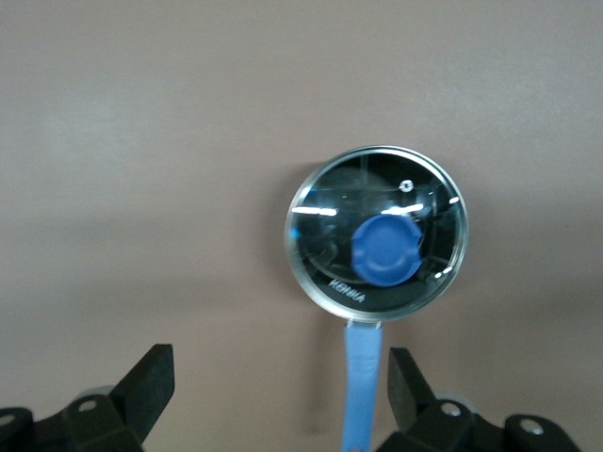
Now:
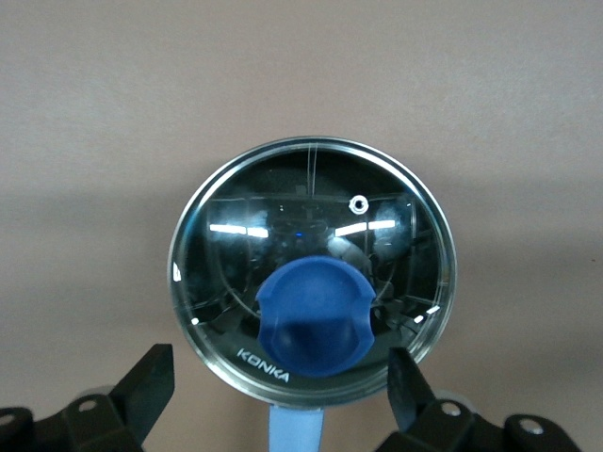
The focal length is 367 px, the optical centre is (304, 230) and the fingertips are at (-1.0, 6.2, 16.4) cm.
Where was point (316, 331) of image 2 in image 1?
[386, 259]
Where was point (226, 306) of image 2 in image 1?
[323, 254]
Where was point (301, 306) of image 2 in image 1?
[377, 243]
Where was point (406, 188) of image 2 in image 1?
[434, 177]
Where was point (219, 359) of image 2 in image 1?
[318, 289]
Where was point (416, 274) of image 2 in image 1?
[437, 240]
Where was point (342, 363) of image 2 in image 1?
[401, 278]
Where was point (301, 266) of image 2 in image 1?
[377, 219]
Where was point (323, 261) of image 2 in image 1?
[390, 216]
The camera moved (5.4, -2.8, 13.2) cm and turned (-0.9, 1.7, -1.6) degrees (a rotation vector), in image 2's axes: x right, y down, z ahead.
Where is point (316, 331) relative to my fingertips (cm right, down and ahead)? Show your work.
Same point in image 1: (386, 259)
Lens distortion: small
With the camera's turn undone = (386, 259) rotated by (0.9, -1.7, 1.6) degrees = (374, 255)
Parallax in y = 255 − 331 = -76 px
Pixels from centre = 255 − 230 = 25 px
Depth = (focal length × move down − pixels from centre × move ahead) / parallax = (367 × (-2.8) − 25 × 13.2) / (-76) = (-1027.6 − 330) / (-76) = -1357.6 / (-76) = 17.9 cm
Right of the camera = (x − centre x) × depth / focal length = (316 − 304) × 17.9 / 367 = 0.6 cm
Down from the camera = (y − centre y) × depth / focal length = (331 − 230) × 17.9 / 367 = 4.9 cm
Offset = (right, down, depth) − fingertips = (0.6, 4.9, 17.9) − (-1.0, 6.2, 16.4) = (1.6, -1.3, 1.5) cm
If I closed now, would that point be between the fingertips? no
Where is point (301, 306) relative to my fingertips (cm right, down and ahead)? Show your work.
Same point in image 1: (377, 243)
Lens distortion: small
With the camera's turn undone = (377, 243) rotated by (0.9, -1.7, 1.6) degrees = (365, 239)
Parallax in y = 239 − 306 = -67 px
Pixels from centre = 239 − 230 = 9 px
Depth = (focal length × move down − pixels from centre × move ahead) / parallax = (367 × (-2.8) − 9 × 13.2) / (-67) = (-1027.6 − 118.8) / (-67) = -1146.4 / (-67) = 17.1 cm
Right of the camera = (x − centre x) × depth / focal length = (301 − 304) × 17.1 / 367 = -0.1 cm
Down from the camera = (y − centre y) × depth / focal length = (306 − 230) × 17.1 / 367 = 3.5 cm
Offset = (right, down, depth) − fingertips = (-0.1, 3.5, 17.1) − (-1.0, 6.2, 16.4) = (0.9, -2.7, 0.7) cm
If I closed now, would that point be between the fingertips? no
